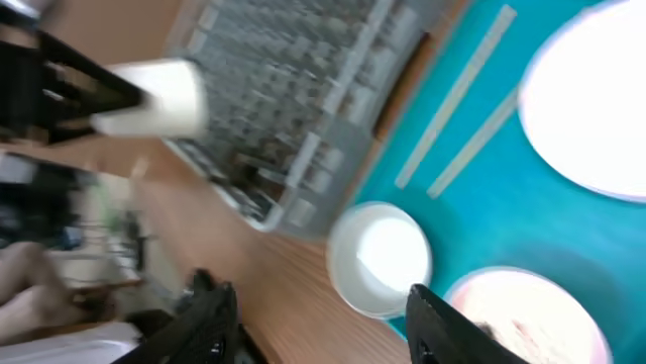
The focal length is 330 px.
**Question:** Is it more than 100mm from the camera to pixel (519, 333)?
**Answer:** Yes

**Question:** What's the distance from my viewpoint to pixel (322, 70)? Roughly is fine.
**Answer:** Approximately 510mm

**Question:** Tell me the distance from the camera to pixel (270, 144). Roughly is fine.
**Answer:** Approximately 543mm

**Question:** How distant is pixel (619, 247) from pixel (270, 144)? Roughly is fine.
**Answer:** Approximately 446mm

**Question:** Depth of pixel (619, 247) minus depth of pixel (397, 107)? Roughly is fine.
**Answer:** Approximately -162mm

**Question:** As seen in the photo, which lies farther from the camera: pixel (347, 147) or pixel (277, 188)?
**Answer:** Pixel (277, 188)

